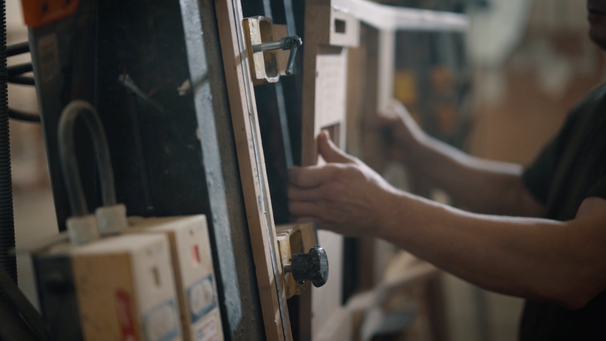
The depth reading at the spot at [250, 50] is 34.5 inches.
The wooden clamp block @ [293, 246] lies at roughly 38.4 inches from the camera.
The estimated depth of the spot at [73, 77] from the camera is 32.2 inches.
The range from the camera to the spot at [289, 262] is 36.4 inches.
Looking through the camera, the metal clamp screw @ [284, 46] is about 35.2 inches away.
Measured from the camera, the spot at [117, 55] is 32.9 inches away.
